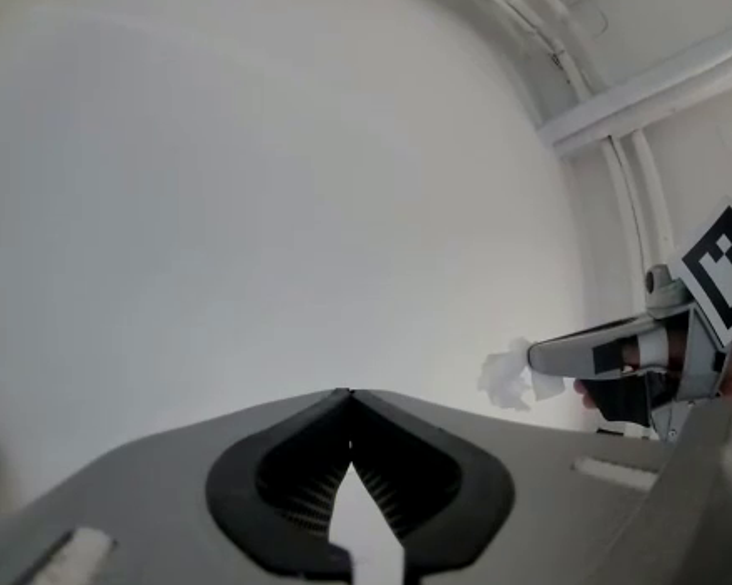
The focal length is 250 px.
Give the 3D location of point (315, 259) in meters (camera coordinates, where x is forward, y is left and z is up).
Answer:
(0.512, 0.106, 0.067)

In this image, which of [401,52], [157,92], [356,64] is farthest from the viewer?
[401,52]

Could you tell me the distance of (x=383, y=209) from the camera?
1.966 ft

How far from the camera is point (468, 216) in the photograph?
0.748m

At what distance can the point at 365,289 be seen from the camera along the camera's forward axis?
0.563 metres

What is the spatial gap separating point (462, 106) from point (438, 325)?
2.766 feet

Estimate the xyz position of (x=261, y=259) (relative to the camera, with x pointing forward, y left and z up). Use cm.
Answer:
(46.0, 20.3, 6.2)

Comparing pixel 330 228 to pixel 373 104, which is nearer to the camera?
pixel 330 228

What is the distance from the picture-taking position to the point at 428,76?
740 mm

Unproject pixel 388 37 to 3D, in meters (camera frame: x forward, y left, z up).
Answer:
(0.672, -0.107, 0.945)

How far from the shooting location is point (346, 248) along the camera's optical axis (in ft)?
1.795

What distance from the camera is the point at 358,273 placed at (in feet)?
1.830

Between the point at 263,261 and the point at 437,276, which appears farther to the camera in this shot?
the point at 437,276

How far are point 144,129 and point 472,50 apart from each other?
59.72 inches

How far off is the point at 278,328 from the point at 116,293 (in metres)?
0.314

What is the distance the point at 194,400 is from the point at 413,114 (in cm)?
94.2

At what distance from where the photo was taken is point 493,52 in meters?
1.068

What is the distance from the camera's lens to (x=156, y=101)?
35.0cm

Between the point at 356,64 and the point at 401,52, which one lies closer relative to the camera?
the point at 356,64

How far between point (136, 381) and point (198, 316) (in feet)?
0.561

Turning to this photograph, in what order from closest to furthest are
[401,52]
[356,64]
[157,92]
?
[157,92]
[356,64]
[401,52]

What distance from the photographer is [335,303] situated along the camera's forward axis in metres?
0.528

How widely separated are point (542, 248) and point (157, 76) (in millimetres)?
1434
